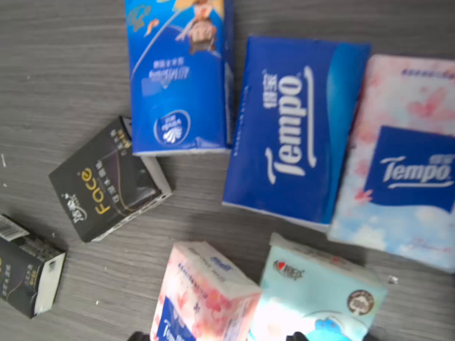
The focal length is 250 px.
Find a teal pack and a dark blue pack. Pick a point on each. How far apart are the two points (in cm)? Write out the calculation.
Teal pack: pixel (324, 296), depth ~ 10.9 cm
Dark blue pack: pixel (302, 81), depth ~ 10.4 cm
Gap across the image ~ 8.7 cm
Depth gap = 10.9 - 10.4 = 0.5 cm
Distance = sqrt(gap across the image**2 + depth gap**2) = sqrt(8.7**2 + 0.5**2) = 8.7 cm
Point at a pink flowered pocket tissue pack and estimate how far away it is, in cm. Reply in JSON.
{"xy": [435, 112], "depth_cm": 9.3}
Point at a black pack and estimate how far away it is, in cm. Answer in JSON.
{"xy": [14, 260], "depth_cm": 16.9}
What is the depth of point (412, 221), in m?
0.099
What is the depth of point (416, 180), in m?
0.097
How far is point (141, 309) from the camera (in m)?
0.174
